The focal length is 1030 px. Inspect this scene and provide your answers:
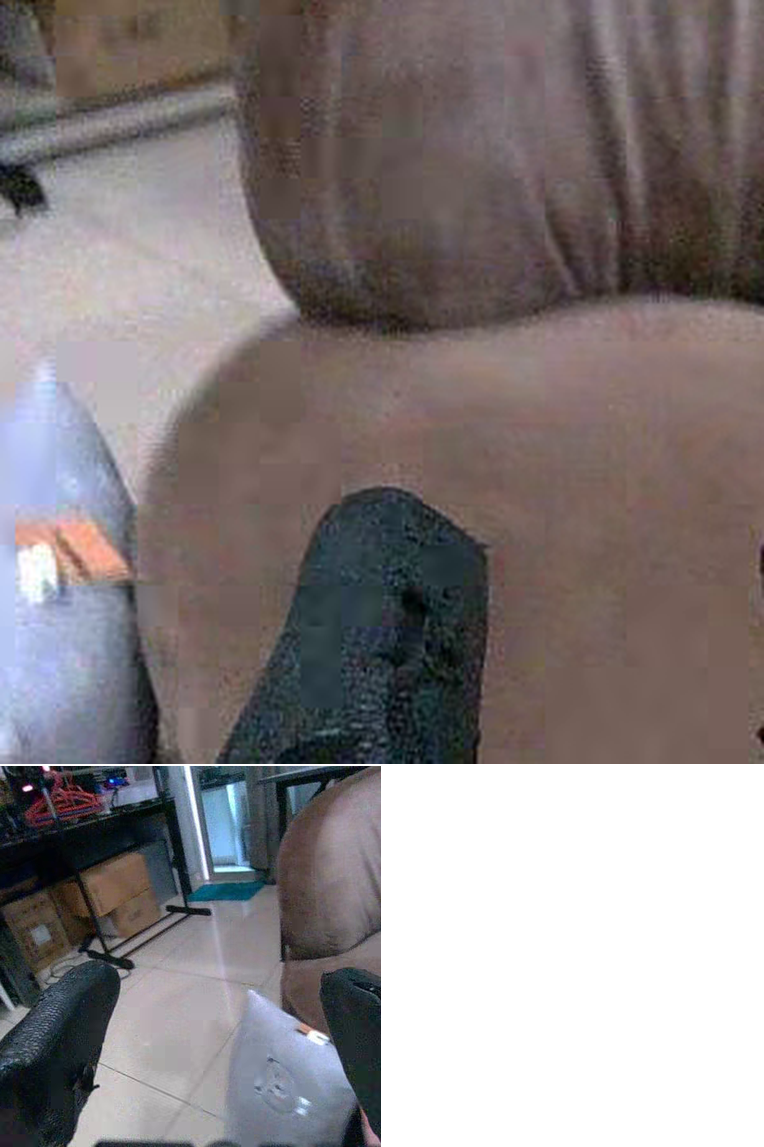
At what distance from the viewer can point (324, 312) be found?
659 mm

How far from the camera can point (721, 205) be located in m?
0.657

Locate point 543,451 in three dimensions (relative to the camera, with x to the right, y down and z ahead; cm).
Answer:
(8.2, 3.6, 51.8)

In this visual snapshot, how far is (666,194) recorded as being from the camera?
65.4 centimetres

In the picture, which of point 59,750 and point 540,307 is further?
point 540,307

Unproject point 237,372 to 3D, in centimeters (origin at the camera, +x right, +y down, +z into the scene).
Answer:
(-8.3, -0.4, 63.6)

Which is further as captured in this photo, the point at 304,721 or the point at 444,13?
the point at 444,13

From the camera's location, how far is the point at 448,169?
0.602 metres

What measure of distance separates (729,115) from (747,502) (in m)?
0.275

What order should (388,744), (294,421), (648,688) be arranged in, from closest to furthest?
(388,744) → (648,688) → (294,421)

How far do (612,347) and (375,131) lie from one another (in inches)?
7.39

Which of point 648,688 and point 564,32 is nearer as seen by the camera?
point 648,688

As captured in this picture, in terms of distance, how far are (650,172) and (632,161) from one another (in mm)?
15

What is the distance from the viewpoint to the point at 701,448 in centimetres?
51.8

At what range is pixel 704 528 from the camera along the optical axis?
1.520ft

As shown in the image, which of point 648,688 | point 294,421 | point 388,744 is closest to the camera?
point 388,744

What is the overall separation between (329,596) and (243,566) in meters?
0.421

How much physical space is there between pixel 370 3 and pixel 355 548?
52.8 centimetres

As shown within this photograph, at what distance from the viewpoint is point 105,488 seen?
23.12 inches

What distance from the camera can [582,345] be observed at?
2.056ft

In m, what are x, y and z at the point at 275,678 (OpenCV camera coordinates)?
(-0.007, 0.020, 0.070)

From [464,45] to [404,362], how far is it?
0.592 feet

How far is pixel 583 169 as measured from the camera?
634 millimetres
